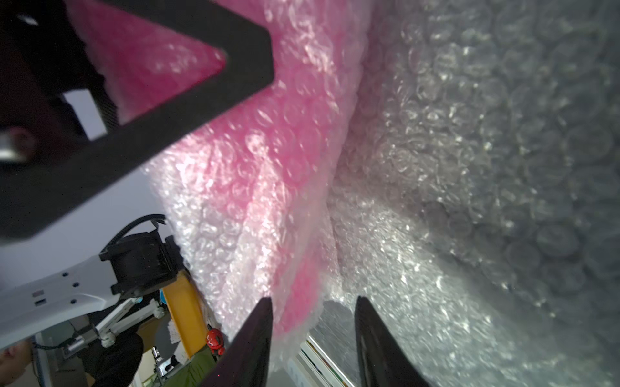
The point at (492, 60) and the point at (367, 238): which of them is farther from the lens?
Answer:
The point at (367, 238)
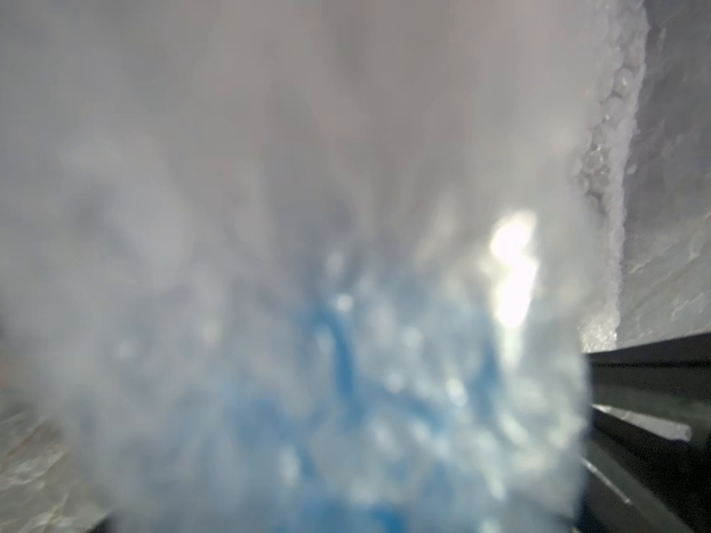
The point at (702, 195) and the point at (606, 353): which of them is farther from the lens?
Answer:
The point at (702, 195)
